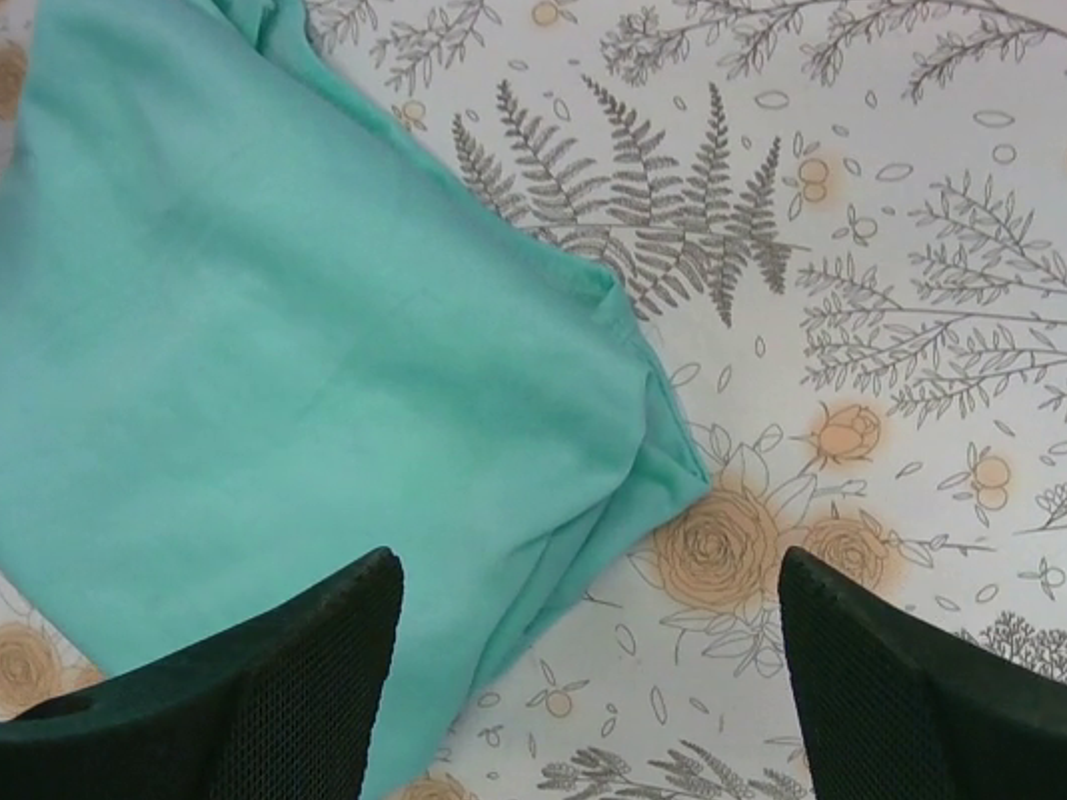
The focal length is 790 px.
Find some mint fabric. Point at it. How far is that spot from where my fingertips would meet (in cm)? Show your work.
Where the fingertips would meet: at (586, 566), depth ≈ 14.9 cm
Mint fabric: at (258, 355), depth ≈ 26.1 cm
Ahead = object depth − fingertip depth = 26.1 − 14.9 = 11.2 cm
Right of the fingertips ≈ -11.1 cm
Down from the fingertips ≈ -5.6 cm
Total distance = √(ahead² + right² + down²) = √(11.2² + (-11.1)² + (-5.6)²) = 16.7 cm
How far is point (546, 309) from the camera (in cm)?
23.2
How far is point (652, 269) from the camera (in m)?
0.260
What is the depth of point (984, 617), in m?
0.243
